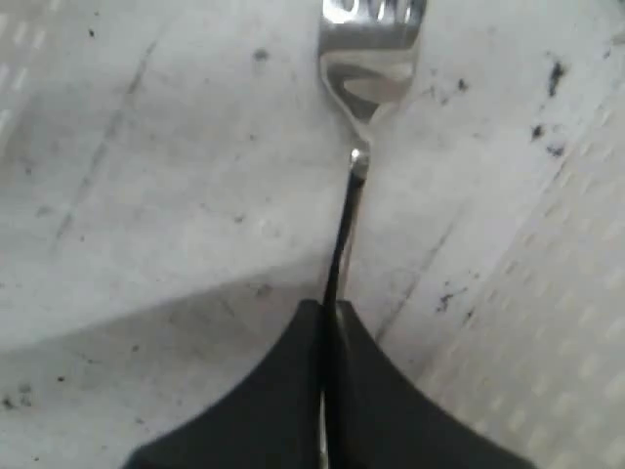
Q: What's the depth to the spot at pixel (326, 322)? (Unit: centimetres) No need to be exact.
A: Somewhere near 10 centimetres.
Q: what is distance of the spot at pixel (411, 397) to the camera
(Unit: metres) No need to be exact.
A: Somewhere near 0.07 metres.
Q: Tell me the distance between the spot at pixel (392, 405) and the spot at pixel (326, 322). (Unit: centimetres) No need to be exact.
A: Roughly 3 centimetres.
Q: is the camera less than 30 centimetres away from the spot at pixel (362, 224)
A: yes
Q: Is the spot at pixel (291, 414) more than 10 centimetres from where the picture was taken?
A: no
